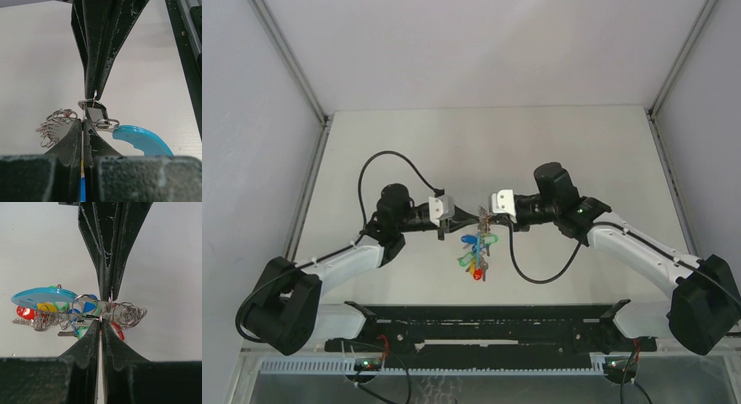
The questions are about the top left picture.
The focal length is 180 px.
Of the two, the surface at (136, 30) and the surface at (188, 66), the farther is the surface at (136, 30).
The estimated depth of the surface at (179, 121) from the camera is 32.5 cm.
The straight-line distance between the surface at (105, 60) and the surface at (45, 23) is 50.2 cm.
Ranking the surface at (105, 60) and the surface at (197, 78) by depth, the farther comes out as the surface at (197, 78).
